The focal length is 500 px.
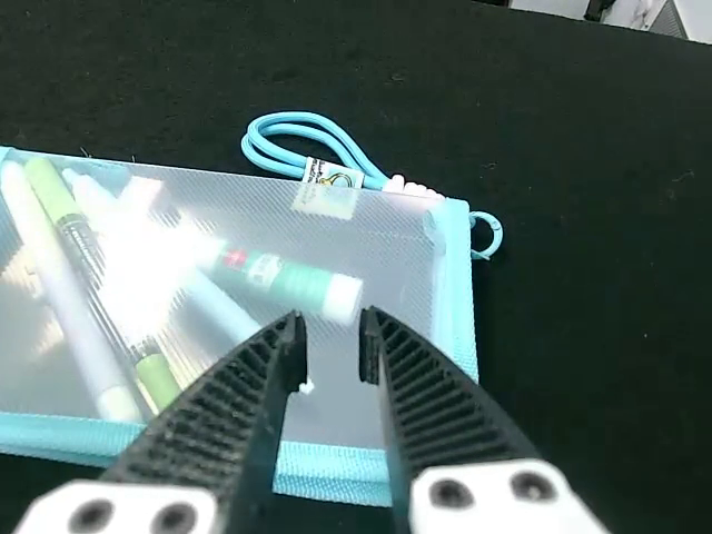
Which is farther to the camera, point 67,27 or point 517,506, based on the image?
point 67,27

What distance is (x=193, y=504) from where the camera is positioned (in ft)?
0.251

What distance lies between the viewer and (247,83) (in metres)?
0.330

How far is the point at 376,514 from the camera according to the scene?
0.186m

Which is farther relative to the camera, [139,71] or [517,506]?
[139,71]

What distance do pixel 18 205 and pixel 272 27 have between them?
21.3 cm

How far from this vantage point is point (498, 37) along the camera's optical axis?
38.0 cm

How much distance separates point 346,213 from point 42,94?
20.7 cm

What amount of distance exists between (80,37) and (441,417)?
0.373m

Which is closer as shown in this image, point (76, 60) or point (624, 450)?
point (624, 450)

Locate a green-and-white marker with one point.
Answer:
(295, 284)

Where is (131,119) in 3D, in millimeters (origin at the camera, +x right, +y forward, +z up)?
(-131, 304, 85)

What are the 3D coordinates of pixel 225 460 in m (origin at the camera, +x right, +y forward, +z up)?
(-0.022, 0.088, -0.035)

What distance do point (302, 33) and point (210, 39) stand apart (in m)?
0.065

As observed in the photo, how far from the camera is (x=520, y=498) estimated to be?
7.9cm

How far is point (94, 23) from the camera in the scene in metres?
0.360

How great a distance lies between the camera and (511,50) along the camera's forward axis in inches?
14.63

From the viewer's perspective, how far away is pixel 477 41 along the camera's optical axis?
0.376 meters
